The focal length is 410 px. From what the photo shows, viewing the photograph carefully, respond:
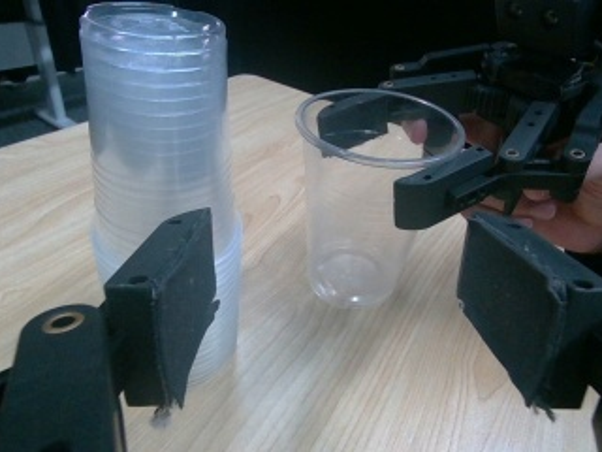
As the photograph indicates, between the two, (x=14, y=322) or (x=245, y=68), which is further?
(x=245, y=68)

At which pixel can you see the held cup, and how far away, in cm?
[367, 202], 16.6 cm

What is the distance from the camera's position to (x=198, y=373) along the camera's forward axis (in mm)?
227

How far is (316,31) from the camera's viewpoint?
114.7 centimetres

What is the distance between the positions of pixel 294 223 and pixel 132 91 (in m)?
0.24

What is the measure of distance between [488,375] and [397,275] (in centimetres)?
11.7

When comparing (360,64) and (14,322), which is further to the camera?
(360,64)

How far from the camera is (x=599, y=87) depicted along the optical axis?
0.575ft

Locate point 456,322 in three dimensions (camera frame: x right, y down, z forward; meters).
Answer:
(0.113, 0.071, 0.297)

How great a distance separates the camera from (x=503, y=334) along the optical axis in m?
0.09

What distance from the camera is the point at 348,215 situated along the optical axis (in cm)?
17.3

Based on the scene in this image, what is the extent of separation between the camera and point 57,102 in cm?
159.3

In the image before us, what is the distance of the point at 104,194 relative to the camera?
0.536 feet

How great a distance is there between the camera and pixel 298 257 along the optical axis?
0.33 metres

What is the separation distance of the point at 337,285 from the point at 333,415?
8.1 centimetres

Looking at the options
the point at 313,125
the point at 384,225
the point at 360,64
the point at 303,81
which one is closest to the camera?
the point at 384,225

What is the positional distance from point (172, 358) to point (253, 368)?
7.33 inches

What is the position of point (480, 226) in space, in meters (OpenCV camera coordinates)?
(0.041, 0.000, 0.093)
